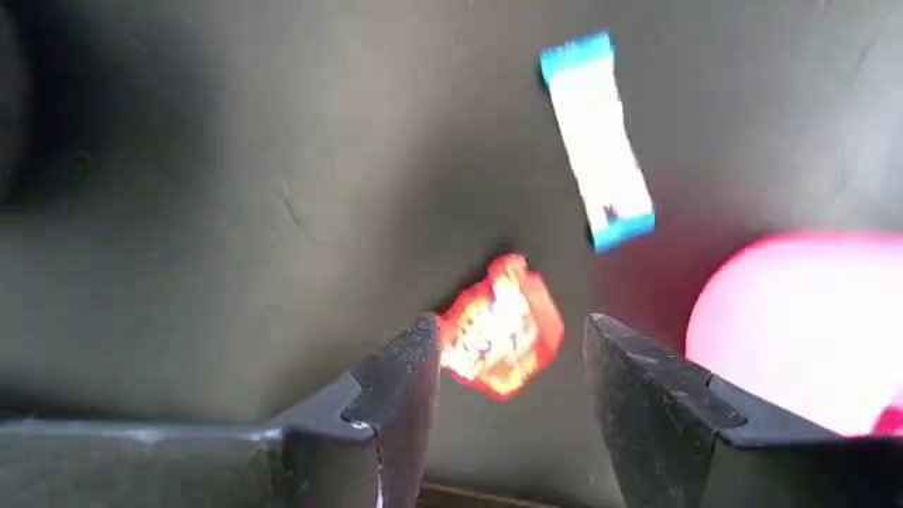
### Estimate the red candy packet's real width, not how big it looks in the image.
Around 2.6 in

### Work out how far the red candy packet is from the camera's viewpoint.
Around 8.8 in

